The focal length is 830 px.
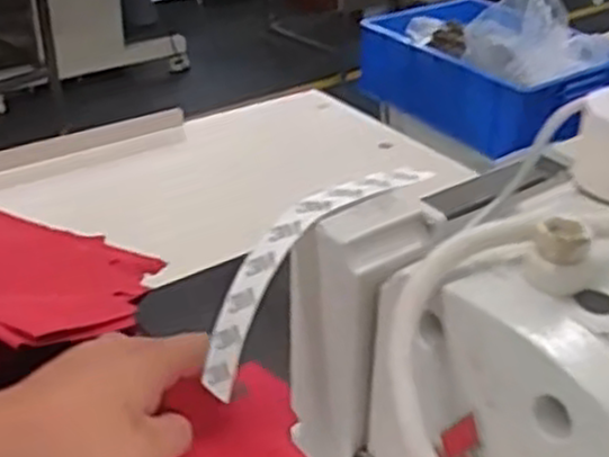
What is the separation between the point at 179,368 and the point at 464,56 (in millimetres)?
1286

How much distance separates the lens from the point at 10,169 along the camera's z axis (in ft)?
2.952

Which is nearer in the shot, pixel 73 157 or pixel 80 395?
pixel 80 395

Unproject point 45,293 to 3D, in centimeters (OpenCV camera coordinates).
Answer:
(-20.0, 5.0, 64.1)

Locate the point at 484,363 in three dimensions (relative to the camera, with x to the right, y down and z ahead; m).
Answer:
(0.055, 0.041, 0.259)

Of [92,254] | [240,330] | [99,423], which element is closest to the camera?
[240,330]

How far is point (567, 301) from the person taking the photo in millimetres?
256

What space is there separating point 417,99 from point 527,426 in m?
1.616

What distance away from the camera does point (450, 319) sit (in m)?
0.266

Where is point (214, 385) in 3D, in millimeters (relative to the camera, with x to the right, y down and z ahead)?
(-35, 61, 325)

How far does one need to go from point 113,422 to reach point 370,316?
0.194 meters

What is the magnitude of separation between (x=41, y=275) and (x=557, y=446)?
51.4 centimetres

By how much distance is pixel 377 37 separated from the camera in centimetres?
179.7

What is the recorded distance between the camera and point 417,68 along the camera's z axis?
5.810ft

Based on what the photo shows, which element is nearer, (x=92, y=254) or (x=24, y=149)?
(x=92, y=254)

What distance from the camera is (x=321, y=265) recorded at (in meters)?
0.318

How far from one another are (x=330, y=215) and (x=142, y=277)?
436mm

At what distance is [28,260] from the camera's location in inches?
27.24

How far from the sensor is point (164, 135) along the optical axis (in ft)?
3.187

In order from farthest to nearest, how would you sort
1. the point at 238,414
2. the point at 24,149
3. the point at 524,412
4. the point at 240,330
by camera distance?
1. the point at 24,149
2. the point at 238,414
3. the point at 240,330
4. the point at 524,412

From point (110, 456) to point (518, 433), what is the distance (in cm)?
25.9

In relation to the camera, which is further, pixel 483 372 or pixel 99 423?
pixel 99 423

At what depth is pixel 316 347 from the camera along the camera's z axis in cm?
34.2
